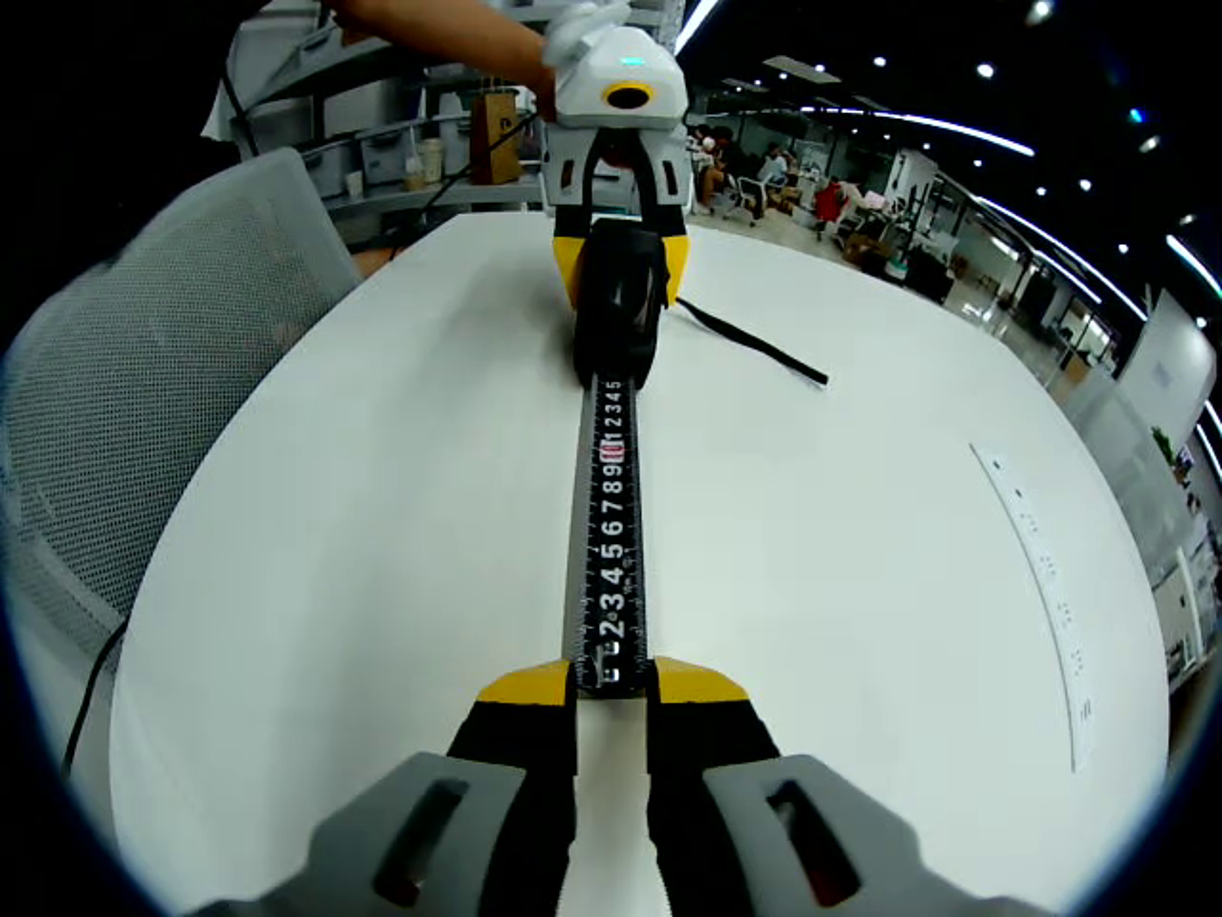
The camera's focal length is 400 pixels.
<question>Going from the bottom of the image toward the top, which do you get to later: the stretched-out black numbered metal blade near 608,654 or the black strap near 707,319? Answer in JSON.</question>
<answer>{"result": "the black strap"}</answer>
<question>Is the sign of range_to(the black strap near 707,319) minus range_to(the stretched-out black numbered metal blade near 608,654) negative or positive? Answer in JSON.</question>
<answer>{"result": "positive"}</answer>
<question>If depth is the z coordinate along the optical axis, pointing away from the lens, is the depth of the stretched-out black numbered metal blade near 608,654 lower than that of the black strap near 707,319? Answer in JSON.</question>
<answer>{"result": "yes"}</answer>
<question>Scanning upward from the bottom edge of the image, which of the black strap near 707,319 or the stretched-out black numbered metal blade near 608,654 do you hit first? Answer in JSON.</question>
<answer>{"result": "the stretched-out black numbered metal blade"}</answer>
